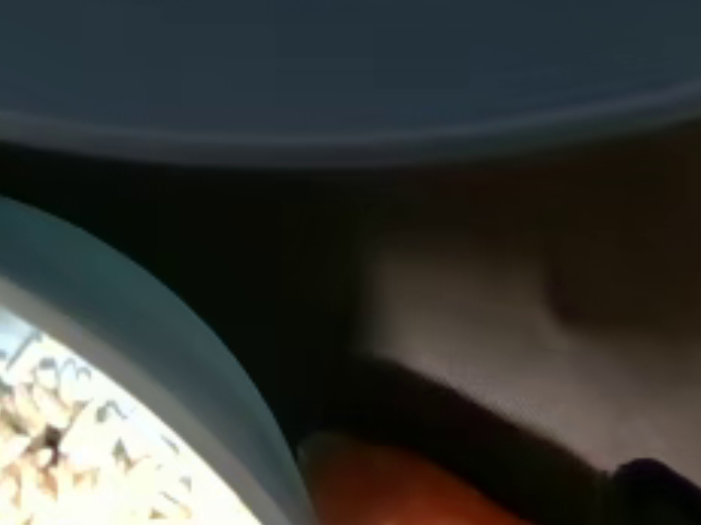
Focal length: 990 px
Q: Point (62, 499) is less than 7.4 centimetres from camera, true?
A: no
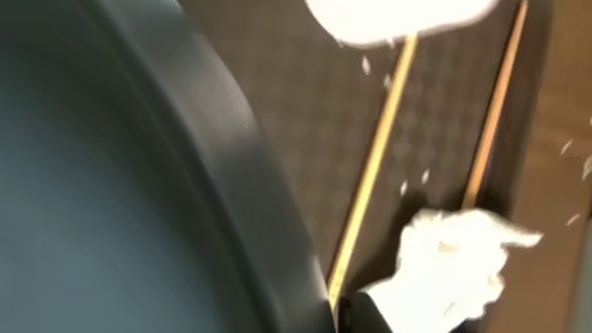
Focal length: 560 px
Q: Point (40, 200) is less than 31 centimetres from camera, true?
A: yes
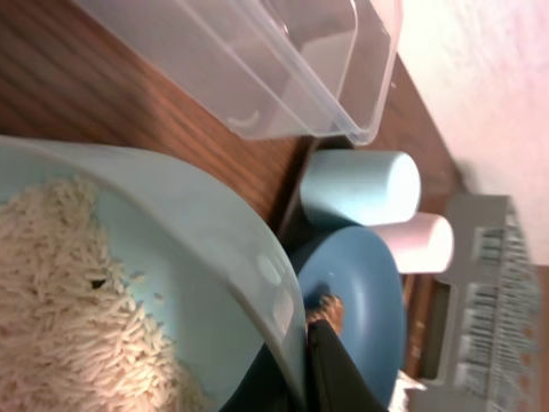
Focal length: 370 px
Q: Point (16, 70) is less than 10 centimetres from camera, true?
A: no
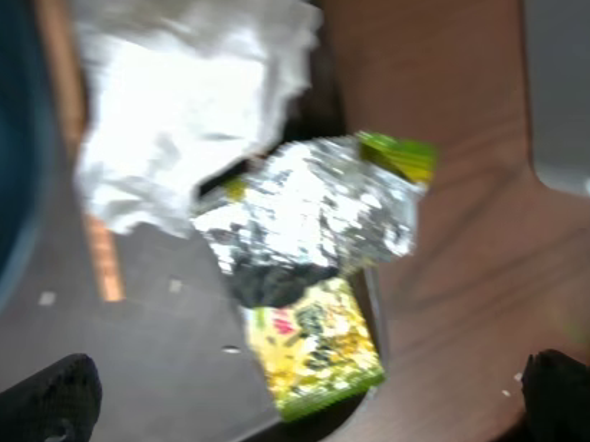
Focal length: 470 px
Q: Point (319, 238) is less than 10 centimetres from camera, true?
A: no
